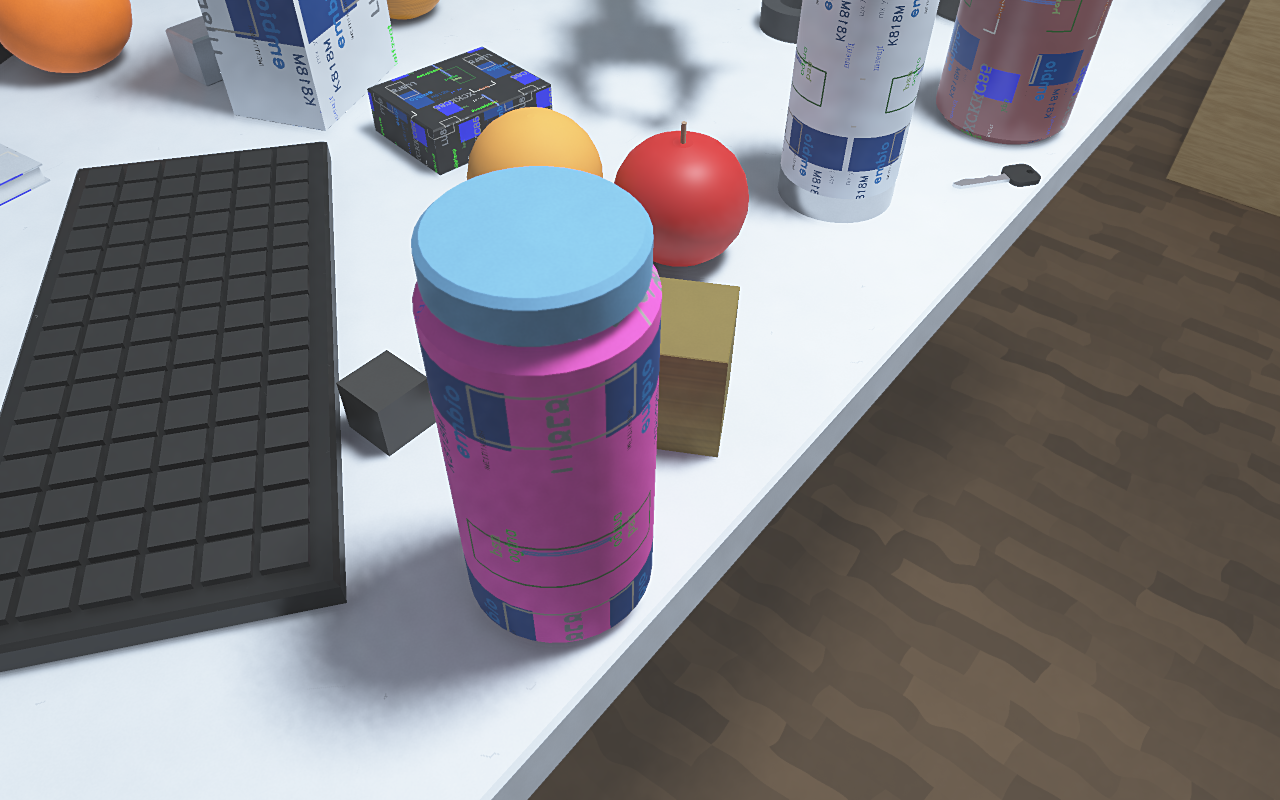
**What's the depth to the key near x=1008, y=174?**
Depth: 0.523 meters.

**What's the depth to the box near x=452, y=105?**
Depth: 0.520 meters.

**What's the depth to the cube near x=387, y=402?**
Depth: 0.360 meters.

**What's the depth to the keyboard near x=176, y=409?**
Depth: 0.368 meters.

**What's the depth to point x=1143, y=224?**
Depth: 1.928 meters.

